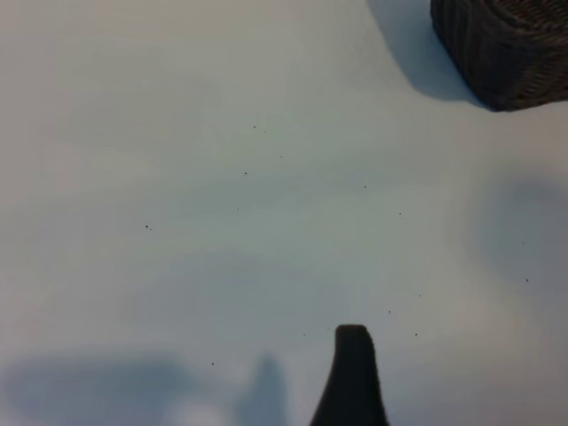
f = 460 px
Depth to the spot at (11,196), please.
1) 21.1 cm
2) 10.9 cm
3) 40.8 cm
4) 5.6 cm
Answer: 3
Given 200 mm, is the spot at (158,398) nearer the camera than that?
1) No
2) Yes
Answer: 1
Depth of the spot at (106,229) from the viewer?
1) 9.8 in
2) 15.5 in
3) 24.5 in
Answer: 2
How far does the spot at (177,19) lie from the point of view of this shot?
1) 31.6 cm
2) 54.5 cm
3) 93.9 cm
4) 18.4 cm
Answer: 2
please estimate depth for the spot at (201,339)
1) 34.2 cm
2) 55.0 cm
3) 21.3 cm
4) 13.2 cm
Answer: 1
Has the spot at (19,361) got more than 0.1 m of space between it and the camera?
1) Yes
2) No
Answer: 1
